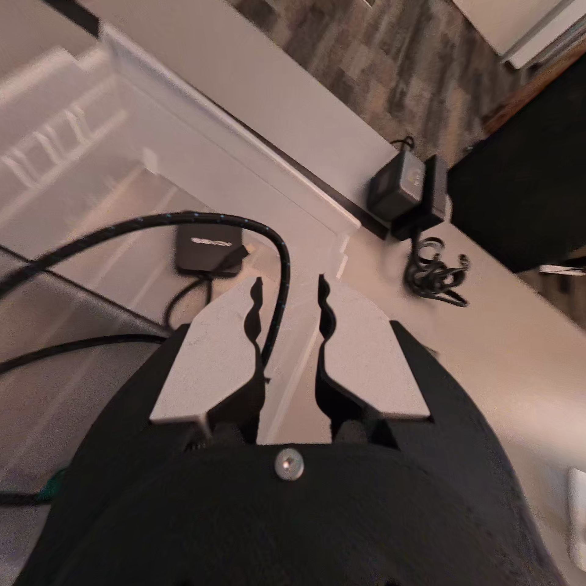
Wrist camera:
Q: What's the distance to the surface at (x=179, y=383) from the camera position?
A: I'd estimate 2.8 inches.
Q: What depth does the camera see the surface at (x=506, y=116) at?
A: I'd estimate 80.0 inches.
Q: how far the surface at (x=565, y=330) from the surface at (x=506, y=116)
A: 93.5 inches or so.
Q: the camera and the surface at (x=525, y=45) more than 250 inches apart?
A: No
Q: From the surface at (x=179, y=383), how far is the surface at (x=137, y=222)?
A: About 3.7 inches, straight-line.
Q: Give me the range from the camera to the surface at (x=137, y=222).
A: 4.9 inches or so.
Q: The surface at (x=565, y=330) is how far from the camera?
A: The camera is 23.8 inches from the surface at (x=565, y=330).
